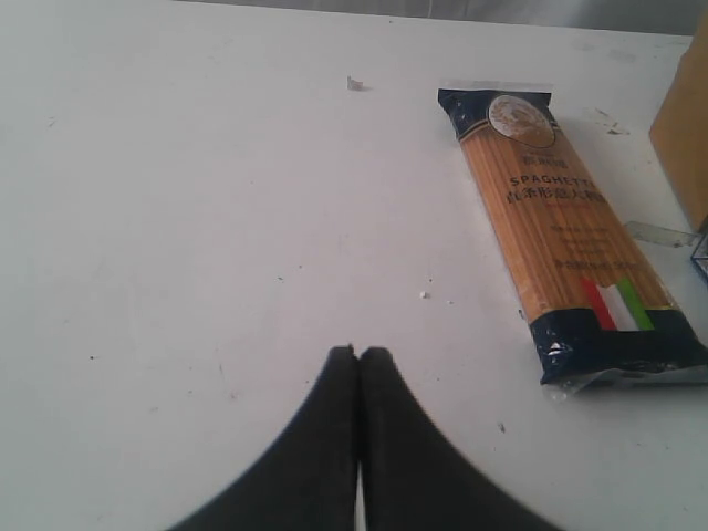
In image terms, is the spaghetti left of the end effector? Write 1 for yes and 0 for no.
0
Tell me how much farther the gripper must advance to line up with the spaghetti.
The forward distance from the fingertips along the gripper's axis to the spaghetti is 23.7 cm.
